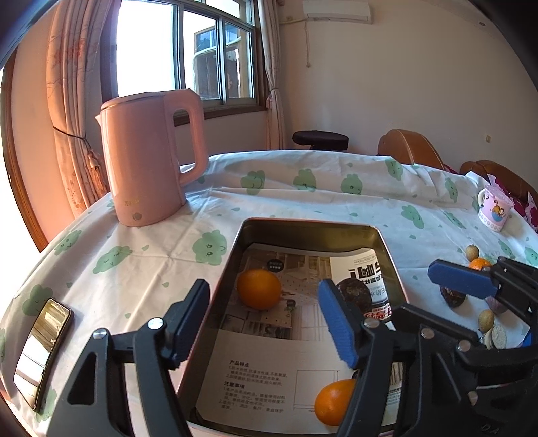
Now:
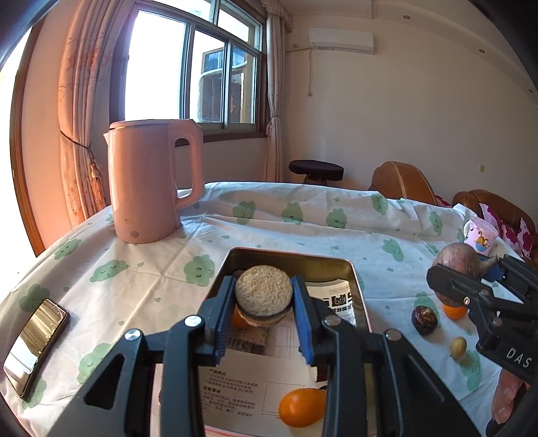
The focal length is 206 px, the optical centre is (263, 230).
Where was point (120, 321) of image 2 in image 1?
[126, 314]
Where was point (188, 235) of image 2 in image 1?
[194, 211]
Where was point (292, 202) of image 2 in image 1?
[304, 169]
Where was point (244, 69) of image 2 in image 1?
[238, 45]
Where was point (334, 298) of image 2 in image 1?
[360, 269]
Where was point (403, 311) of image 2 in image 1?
[431, 282]
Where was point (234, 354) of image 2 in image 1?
[257, 341]
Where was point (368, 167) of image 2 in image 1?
[373, 137]
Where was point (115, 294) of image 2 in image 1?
[120, 284]
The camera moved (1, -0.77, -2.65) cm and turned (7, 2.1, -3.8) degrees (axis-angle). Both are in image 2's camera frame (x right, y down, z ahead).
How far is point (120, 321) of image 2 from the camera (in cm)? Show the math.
Match in image 1: (126, 314)
Lens distortion: too large to triangulate
Estimated depth ≈ 17.4 cm
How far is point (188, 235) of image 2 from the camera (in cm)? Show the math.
Match in image 1: (194, 211)
Lens distortion: small
With the camera's turn undone = (194, 211) rotated by (-7, -2.1, 3.8) degrees = (186, 231)
Shift in y = 231 − 235 = -4 px, too small to triangulate
Estimated depth ≈ 35.4 cm
